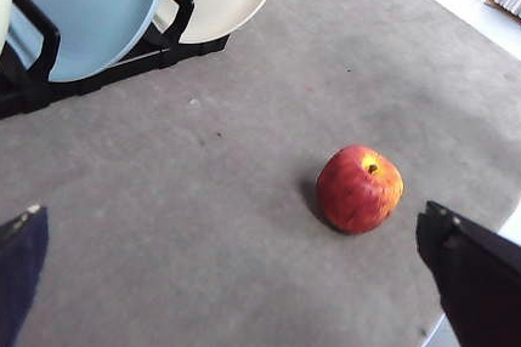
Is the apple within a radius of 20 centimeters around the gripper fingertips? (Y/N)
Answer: N
